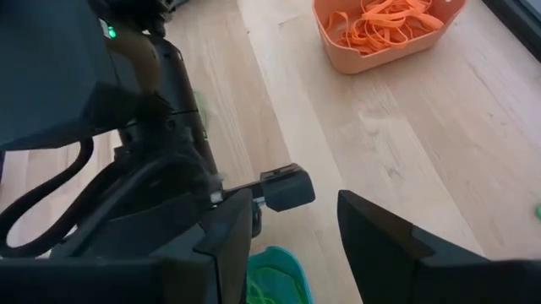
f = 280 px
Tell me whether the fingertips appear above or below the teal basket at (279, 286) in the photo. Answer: above
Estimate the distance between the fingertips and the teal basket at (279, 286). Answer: 20 centimeters
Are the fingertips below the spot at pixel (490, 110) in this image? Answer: yes
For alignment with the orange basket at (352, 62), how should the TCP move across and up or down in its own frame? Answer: right: 8 centimeters; up: 4 centimeters
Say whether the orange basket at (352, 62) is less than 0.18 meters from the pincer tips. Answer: no
